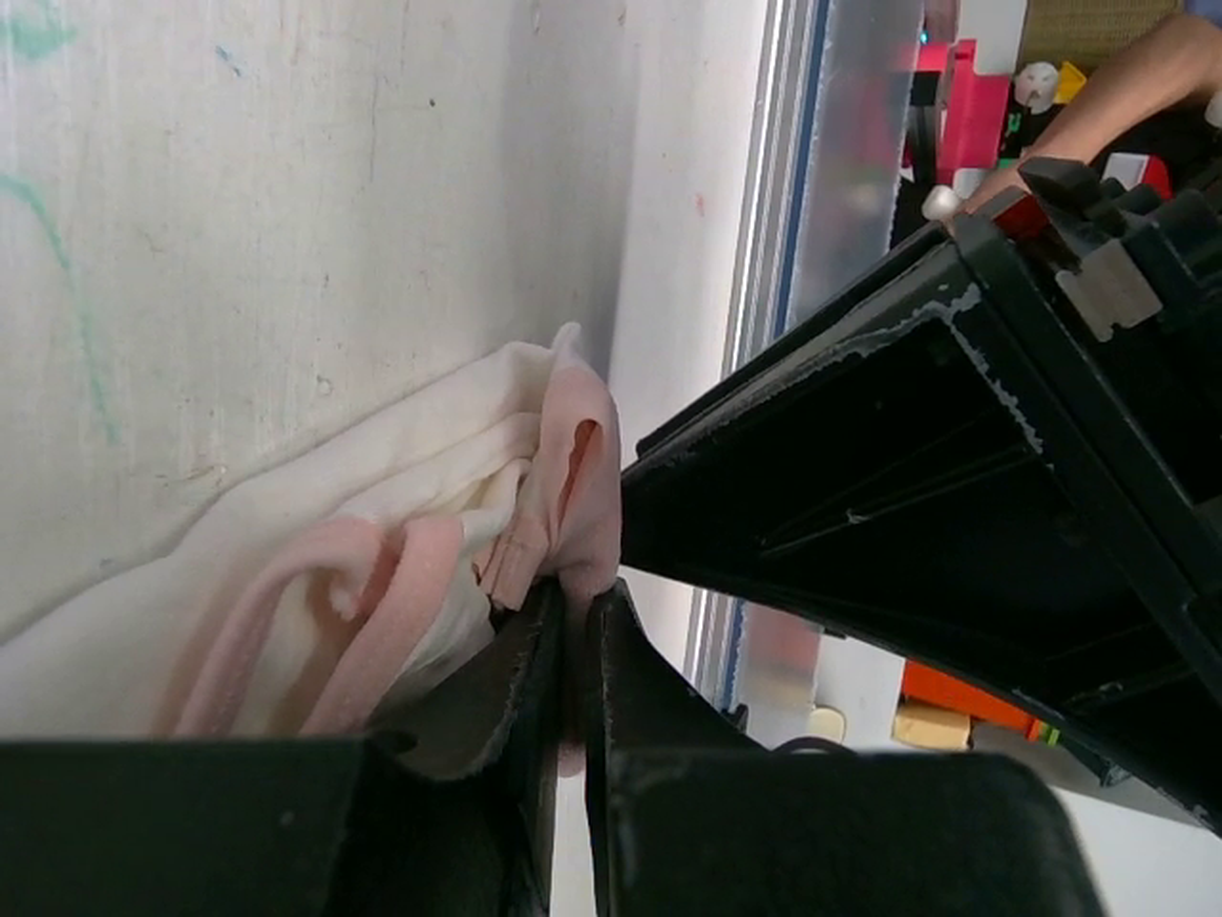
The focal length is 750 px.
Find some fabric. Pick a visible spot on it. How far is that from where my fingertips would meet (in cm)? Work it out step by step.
Where the fingertips would meet: pixel (582, 588), depth: about 14.8 cm
Fabric: pixel (325, 593), depth: about 9.1 cm
Ahead = object depth - fingertip depth = 9.1 - 14.8 = -5.7 cm
Right of the fingertips: about -2.8 cm
Down from the fingertips: about -0.9 cm
Straight-line distance = sqrt(ahead^2 + right^2 + down^2) = sqrt((-5.7)^2 + (-2.8)^2 + (-0.9)^2) = 6.4 cm
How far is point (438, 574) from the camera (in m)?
0.097
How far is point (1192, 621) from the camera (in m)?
0.091
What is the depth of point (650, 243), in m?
0.182
